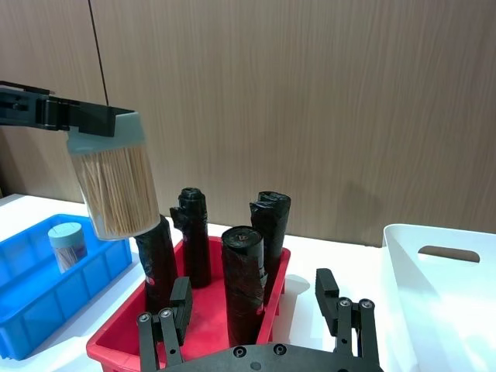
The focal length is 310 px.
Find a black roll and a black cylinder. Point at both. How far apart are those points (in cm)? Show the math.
Black roll: pixel (156, 248), depth ≈ 35.2 cm
Black cylinder: pixel (245, 277), depth ≈ 31.7 cm
Difference across the image ≈ 10.6 cm
Depth difference = 35.2 - 31.7 = 3.5 cm
Distance = sqrt(difference across the image^2 + depth difference^2) = sqrt(10.6^2 + 3.5^2) = 11.2 cm
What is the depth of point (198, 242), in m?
0.461
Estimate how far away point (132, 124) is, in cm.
19.9
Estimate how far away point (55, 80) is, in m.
0.685
